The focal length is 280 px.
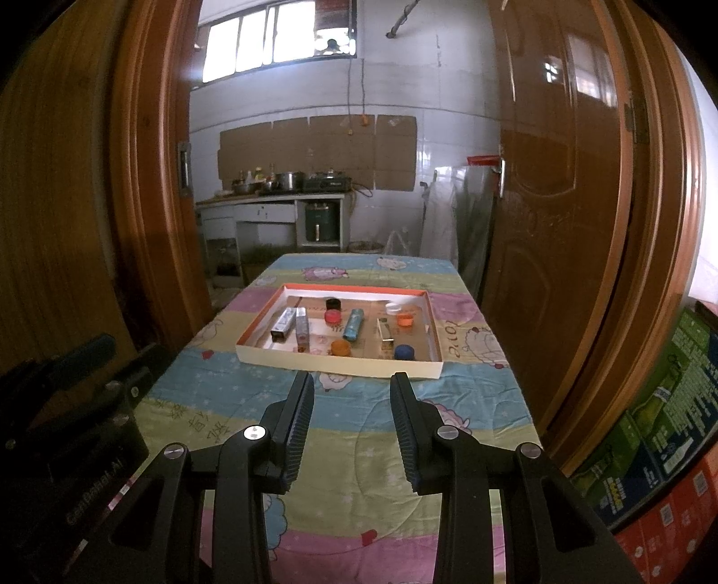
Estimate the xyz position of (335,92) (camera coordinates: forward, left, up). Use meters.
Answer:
(1.800, 0.150, 1.799)

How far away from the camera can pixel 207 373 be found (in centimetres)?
36.6

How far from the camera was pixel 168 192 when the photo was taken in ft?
1.125

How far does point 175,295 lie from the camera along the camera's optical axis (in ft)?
1.334

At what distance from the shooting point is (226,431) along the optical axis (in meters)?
0.282

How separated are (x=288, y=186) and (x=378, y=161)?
781mm

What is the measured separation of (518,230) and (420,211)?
142.0 centimetres

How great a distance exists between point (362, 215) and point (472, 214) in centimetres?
94.6

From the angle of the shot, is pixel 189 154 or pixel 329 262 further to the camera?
pixel 329 262

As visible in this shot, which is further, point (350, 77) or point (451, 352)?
point (350, 77)

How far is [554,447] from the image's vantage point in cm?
52.9

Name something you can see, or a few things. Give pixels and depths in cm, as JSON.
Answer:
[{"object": "quilt-covered counter", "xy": [350, 449], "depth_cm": 27.1}]

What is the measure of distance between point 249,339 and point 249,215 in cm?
171.7

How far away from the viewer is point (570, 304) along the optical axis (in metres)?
0.529

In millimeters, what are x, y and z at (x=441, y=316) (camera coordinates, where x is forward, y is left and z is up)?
(523, -170, -16)

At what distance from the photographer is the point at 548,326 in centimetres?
63.6

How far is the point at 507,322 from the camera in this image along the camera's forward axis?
955 millimetres

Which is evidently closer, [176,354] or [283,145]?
[176,354]
